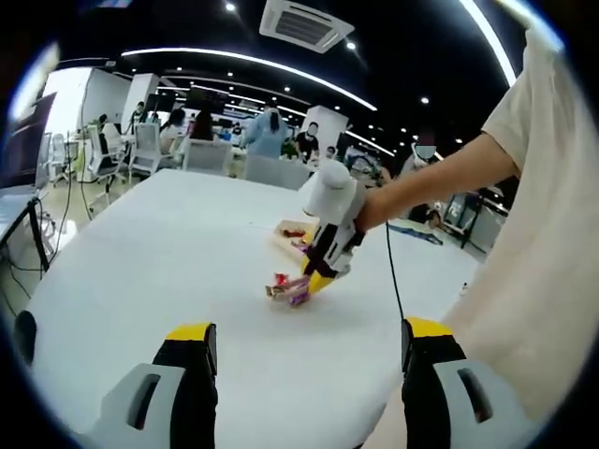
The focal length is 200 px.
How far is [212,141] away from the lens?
1.590 metres

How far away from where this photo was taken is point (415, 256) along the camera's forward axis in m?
0.792

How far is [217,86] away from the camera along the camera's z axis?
4.396 meters

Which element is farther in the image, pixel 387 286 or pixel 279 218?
pixel 279 218

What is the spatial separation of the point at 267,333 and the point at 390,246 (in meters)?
0.704

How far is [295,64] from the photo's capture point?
2.995 metres

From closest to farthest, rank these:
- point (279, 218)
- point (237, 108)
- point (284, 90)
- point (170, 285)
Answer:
point (170, 285) → point (279, 218) → point (284, 90) → point (237, 108)

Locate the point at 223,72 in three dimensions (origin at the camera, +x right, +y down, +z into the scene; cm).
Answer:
(-218.5, -423.5, 370.9)

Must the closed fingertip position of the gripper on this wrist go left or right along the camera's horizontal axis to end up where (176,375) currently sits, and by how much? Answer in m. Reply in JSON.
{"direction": "left", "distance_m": 0.048}

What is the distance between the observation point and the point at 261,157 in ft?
3.905

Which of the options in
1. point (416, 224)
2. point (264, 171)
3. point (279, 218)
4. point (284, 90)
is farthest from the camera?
point (284, 90)

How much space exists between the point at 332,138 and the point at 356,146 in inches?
30.04

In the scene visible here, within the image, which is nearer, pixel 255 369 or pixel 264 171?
pixel 255 369

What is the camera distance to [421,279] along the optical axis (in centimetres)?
60.0

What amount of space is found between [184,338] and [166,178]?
93.4 cm

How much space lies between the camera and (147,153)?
1.504 m

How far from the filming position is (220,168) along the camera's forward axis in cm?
173.6

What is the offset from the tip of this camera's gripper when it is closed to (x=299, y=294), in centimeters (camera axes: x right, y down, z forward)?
(-0.6, 6.2, 21.3)

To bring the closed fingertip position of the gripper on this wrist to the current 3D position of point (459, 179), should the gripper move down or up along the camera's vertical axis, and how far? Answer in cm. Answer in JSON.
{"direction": "up", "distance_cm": 12.2}

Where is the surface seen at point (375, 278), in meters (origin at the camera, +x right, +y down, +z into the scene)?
(0.199, 0.134, 0.520)

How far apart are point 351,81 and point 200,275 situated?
4.628m

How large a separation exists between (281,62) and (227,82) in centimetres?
236.5

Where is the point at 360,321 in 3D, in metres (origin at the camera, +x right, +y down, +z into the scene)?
(0.109, 0.177, 0.347)

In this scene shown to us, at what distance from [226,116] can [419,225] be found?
20.710ft

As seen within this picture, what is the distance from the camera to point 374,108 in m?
3.812

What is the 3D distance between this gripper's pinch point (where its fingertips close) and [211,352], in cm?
6.4
